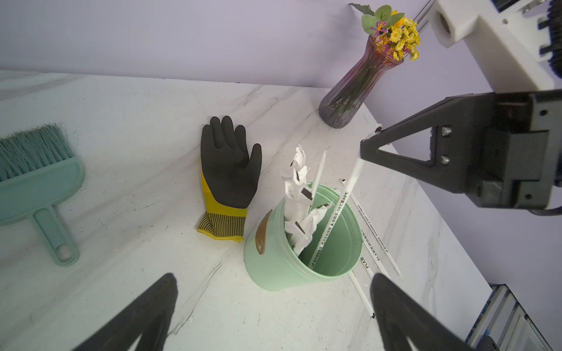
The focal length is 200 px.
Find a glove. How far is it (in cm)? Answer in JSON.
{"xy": [231, 170], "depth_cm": 37.1}
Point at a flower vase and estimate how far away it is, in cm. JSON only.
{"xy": [340, 104], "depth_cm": 54.5}
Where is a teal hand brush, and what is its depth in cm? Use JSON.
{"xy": [51, 173], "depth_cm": 26.9}
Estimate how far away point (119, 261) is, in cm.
26.0
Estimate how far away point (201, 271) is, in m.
0.29
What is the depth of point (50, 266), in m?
0.23
